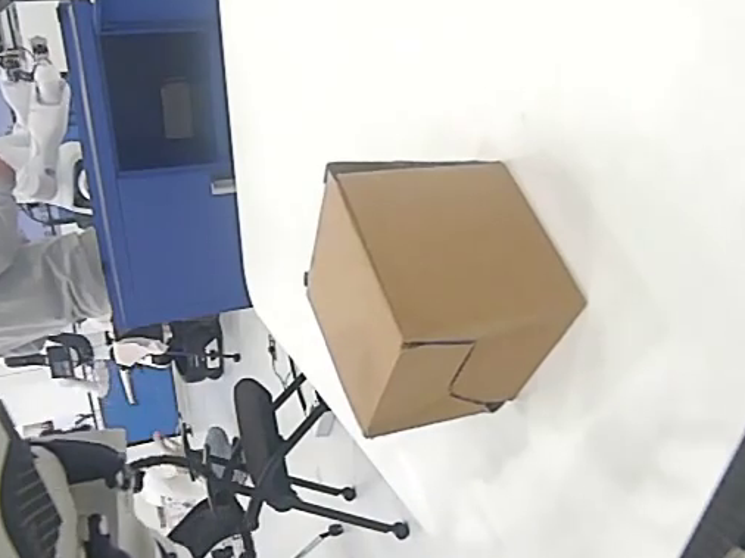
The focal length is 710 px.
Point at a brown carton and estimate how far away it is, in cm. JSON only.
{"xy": [438, 290], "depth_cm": 26.9}
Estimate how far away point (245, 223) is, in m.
0.75
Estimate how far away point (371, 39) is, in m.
0.41
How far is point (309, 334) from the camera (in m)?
0.60
